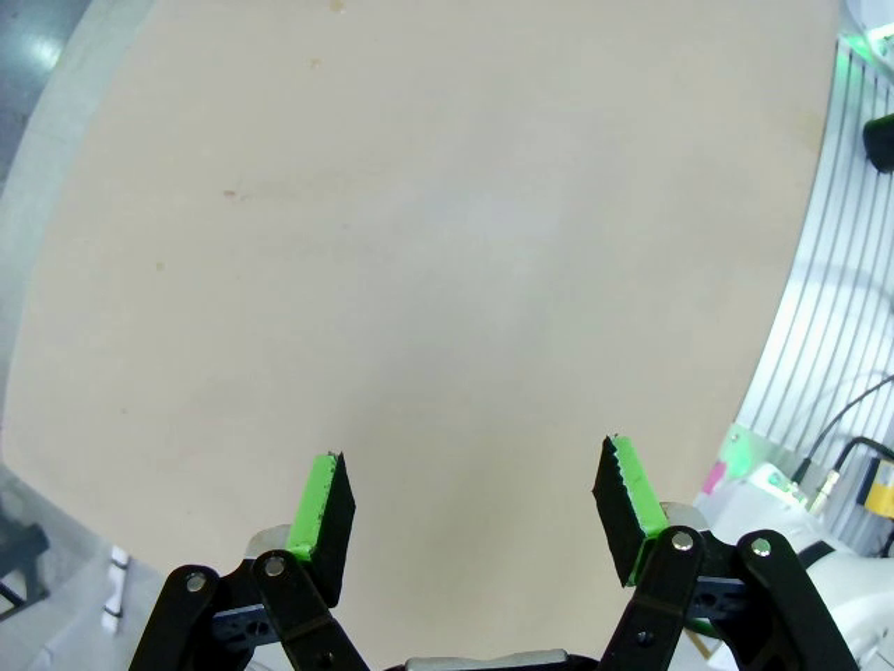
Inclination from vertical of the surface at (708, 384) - 90 degrees
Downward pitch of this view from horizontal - 86 degrees
